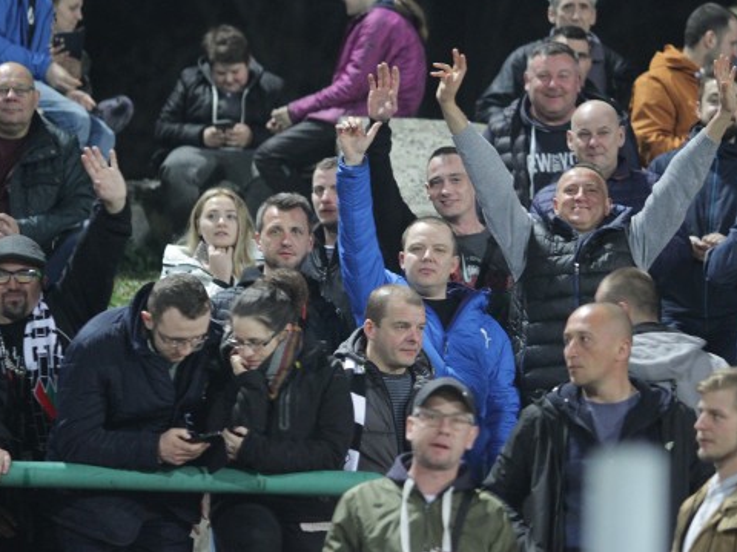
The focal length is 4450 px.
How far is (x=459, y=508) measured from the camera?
576 inches

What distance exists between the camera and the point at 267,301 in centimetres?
1641

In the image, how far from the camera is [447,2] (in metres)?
30.5

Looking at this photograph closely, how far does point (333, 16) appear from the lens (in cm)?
3042

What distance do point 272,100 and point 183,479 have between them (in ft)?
33.7

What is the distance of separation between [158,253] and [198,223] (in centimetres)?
633

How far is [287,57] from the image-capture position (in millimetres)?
30389

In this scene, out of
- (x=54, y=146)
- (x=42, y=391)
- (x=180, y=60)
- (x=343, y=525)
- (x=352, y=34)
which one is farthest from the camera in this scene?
(x=180, y=60)

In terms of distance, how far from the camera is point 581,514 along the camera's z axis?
15336 mm

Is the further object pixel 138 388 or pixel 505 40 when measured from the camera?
pixel 505 40

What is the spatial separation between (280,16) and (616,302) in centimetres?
1387

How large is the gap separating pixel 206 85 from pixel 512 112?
490 cm

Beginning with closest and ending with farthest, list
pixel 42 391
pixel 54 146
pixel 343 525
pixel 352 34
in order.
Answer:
1. pixel 343 525
2. pixel 42 391
3. pixel 54 146
4. pixel 352 34

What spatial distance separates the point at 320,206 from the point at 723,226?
6.67ft

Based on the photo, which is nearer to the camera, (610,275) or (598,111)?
(610,275)

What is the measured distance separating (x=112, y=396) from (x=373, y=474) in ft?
3.31

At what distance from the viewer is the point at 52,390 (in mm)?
17411

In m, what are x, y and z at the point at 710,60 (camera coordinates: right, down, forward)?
(1.89, -1.19, 24.62)

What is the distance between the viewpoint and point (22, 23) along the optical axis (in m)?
23.5

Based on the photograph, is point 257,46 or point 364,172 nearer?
point 364,172

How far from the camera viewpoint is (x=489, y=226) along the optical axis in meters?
18.4

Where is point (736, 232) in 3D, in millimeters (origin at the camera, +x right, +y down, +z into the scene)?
(1620, -193, 19588)

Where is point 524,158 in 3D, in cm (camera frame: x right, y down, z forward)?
(74, -56, 2103)
